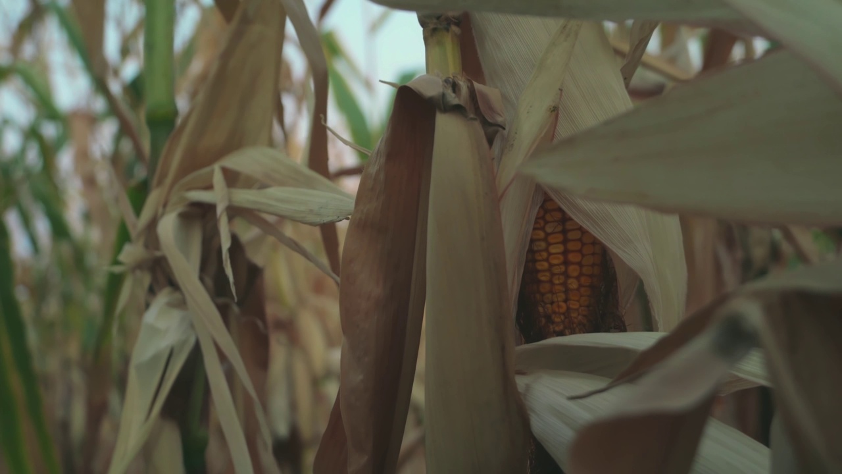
Q1. Order the corn cob at column 566, row 280 and the dried corn husk at column 465, row 309 by distance to the camera: which is closest?
A1. The dried corn husk

Q2. How far away does the corn husk at column 385, row 288 sit from the point where this was shot? No need to be exact.
A2. 18 inches

Q3. Estimate how far from the lens the spot at column 410, row 277 is. No need to be exact.
A3. 18 inches

Q4. The spot at column 355, row 385 is how far from the camera? No need to be exact.
A4. 17 inches

Q5. For this image, determine the depth of the spot at column 506, row 399. No need to be exact.
A5. 16 inches

